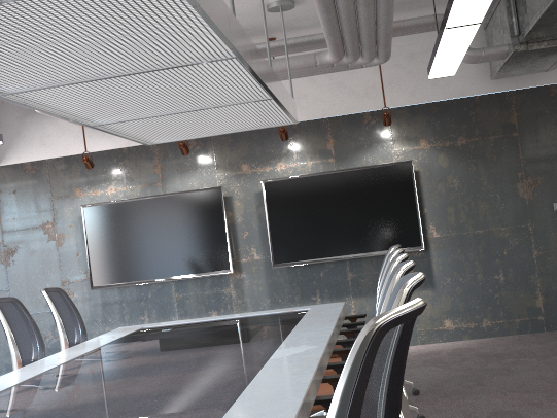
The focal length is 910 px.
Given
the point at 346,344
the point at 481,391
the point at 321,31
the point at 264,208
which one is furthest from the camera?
the point at 264,208

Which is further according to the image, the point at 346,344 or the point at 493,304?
the point at 493,304

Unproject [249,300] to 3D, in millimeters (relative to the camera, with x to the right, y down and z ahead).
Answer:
(-318, 996, 9976)

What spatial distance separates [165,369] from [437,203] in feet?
18.6

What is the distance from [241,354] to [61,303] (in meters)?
2.84

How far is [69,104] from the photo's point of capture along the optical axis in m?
5.56

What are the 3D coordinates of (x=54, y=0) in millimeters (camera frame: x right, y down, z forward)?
(-823, -765, 3311)

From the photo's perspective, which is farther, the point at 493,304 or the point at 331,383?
the point at 493,304

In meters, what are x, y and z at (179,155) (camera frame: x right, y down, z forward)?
(-1.10, -0.59, 10.09)

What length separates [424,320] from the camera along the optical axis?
32.1 ft

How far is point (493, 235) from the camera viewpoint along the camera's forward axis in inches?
382

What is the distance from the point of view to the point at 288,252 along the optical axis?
9816 millimetres

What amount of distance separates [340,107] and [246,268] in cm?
202

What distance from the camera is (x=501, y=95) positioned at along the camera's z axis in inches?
382

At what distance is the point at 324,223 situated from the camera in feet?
32.1

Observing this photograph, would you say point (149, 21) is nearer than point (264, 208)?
Yes

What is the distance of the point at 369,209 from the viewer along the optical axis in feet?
31.9

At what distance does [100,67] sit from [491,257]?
6.11m

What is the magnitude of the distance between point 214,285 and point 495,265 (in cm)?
300

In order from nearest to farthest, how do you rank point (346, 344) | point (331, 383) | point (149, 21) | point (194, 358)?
point (149, 21) → point (331, 383) → point (194, 358) → point (346, 344)

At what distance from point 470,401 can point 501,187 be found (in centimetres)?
360

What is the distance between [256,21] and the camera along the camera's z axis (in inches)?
335

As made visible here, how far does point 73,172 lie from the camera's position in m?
10.2
